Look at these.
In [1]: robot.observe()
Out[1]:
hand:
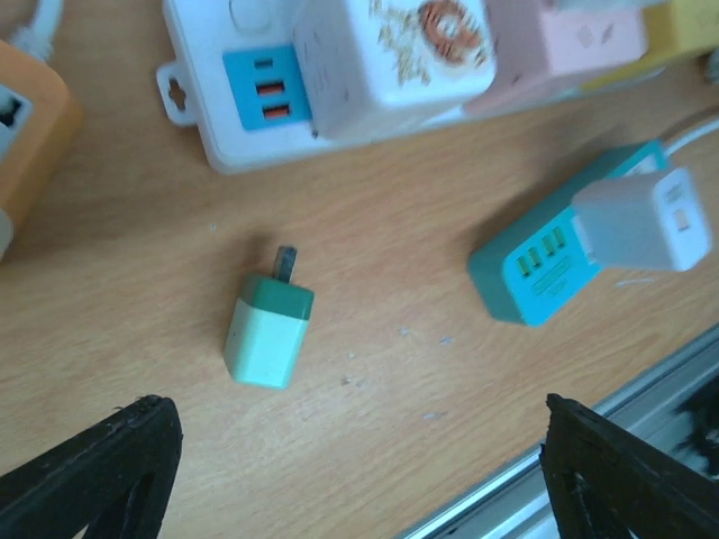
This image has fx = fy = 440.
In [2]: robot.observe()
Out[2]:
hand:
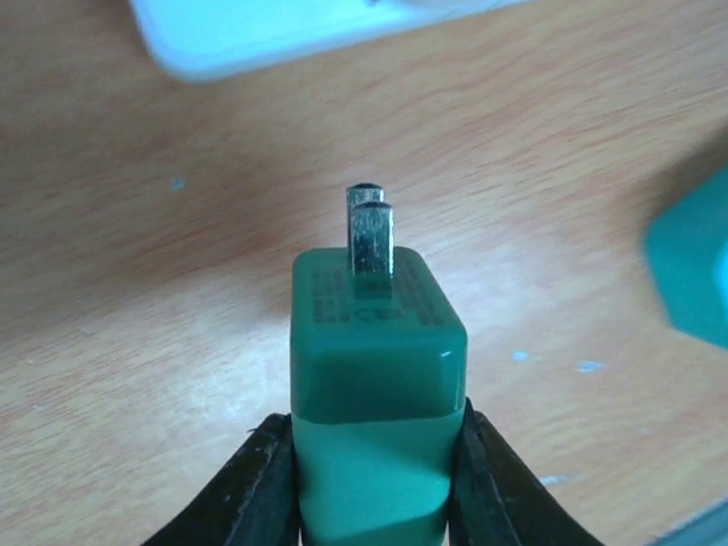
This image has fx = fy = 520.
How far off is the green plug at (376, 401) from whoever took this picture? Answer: ~7.7 centimeters
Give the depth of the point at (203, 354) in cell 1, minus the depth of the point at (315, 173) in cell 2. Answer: 7.1 centimeters
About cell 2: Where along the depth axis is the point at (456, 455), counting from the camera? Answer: ~8.5 centimeters
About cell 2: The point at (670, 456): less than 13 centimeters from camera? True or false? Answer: false
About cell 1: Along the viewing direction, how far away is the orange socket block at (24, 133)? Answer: ~15.4 centimeters
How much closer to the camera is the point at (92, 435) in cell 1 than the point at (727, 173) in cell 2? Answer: 10.0 centimeters
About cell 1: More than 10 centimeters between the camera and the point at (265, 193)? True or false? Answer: true
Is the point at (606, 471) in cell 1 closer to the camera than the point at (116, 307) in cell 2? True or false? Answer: true
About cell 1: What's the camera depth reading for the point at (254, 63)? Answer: ~18.5 centimeters
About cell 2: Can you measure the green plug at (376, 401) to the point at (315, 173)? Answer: ~7.8 centimeters
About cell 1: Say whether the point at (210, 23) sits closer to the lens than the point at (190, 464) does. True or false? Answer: true
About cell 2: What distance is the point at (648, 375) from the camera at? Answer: ~19.4 centimeters
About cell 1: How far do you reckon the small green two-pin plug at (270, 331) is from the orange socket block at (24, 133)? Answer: ~11.4 centimeters
